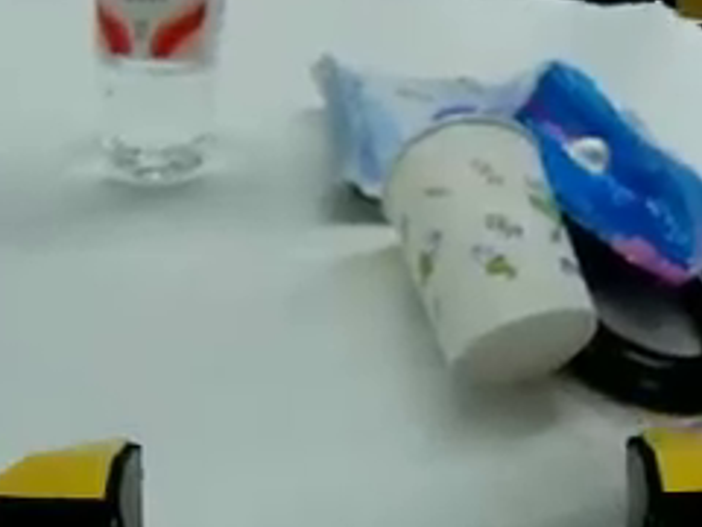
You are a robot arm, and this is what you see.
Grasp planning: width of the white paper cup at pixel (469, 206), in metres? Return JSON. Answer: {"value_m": 0.054}
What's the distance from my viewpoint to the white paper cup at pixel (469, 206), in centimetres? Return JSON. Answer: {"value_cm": 20.6}
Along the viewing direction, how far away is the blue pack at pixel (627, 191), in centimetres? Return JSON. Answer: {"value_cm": 27.6}
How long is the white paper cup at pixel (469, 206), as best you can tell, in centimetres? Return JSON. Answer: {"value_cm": 9.6}
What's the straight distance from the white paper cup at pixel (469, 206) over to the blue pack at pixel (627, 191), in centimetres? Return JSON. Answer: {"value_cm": 11.3}
